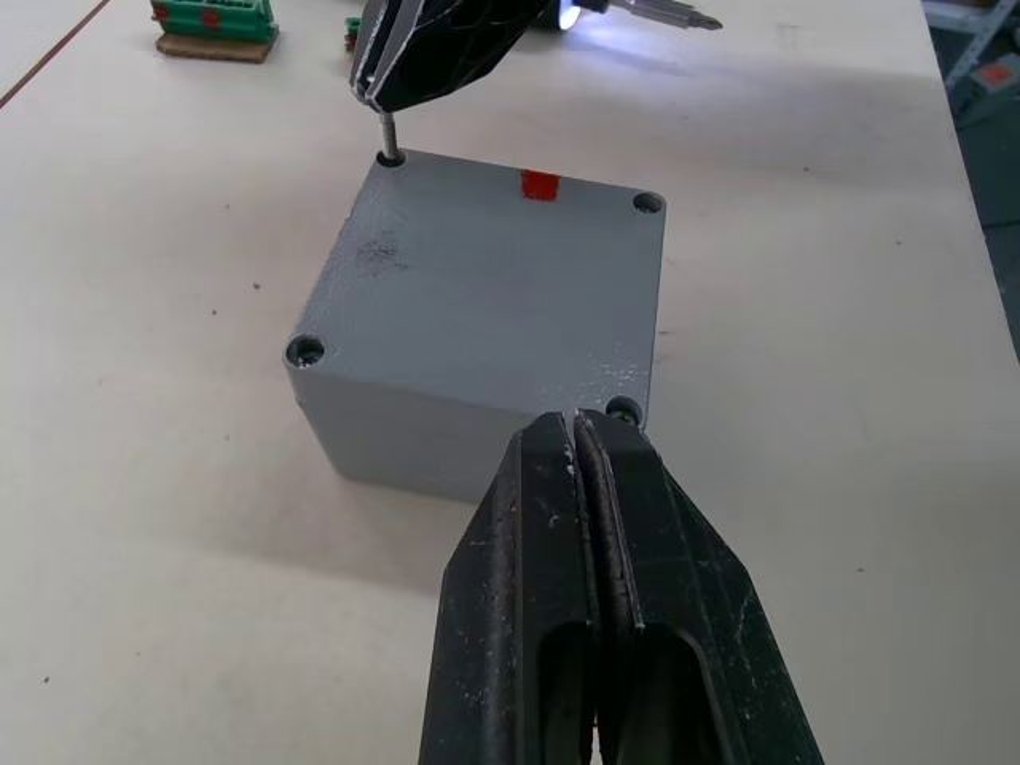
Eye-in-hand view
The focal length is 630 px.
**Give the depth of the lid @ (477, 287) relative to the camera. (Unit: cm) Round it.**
14 centimetres.

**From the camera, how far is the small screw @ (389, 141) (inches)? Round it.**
Approximately 6 inches.

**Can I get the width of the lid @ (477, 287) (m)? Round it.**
0.07 metres, roughly.

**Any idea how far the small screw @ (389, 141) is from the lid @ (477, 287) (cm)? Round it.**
I'd say 5 centimetres.

